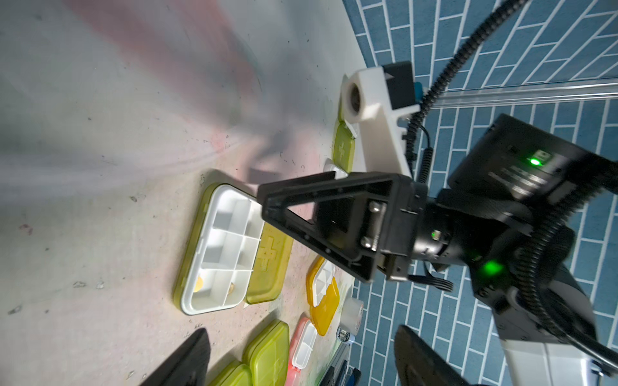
To line up with the green lid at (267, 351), should the gripper slide right or left?
[A] left
[B] right
A
On which side of the white compartmented tray at (226, 250) does the gripper appear in the picture, right or left?
[A] right
[B] left
A
On screen, must the white compartmented tray at (226, 250) move down or up to reach the green lid?
[A] up
[B] down
B
